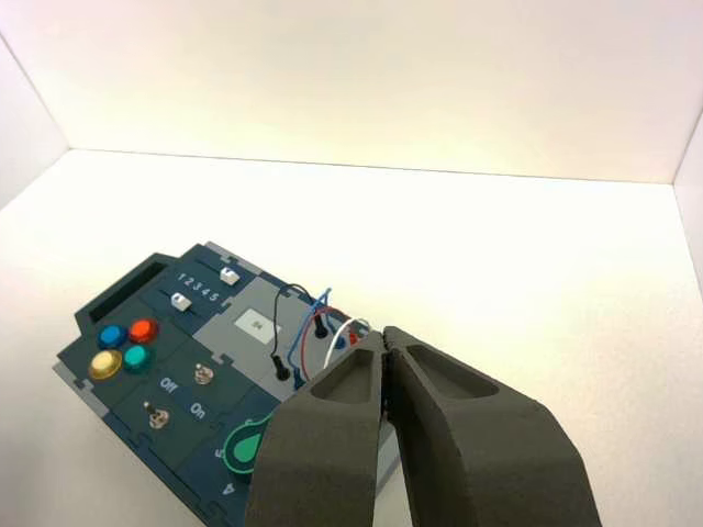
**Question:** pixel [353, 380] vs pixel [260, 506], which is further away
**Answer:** pixel [353, 380]

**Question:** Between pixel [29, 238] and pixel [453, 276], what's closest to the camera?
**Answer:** pixel [453, 276]

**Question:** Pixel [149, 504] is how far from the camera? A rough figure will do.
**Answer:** 46 cm

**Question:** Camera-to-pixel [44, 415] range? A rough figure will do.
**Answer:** 54 cm

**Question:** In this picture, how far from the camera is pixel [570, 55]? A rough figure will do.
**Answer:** 58 cm

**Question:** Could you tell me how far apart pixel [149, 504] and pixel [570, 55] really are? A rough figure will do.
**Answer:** 70 cm

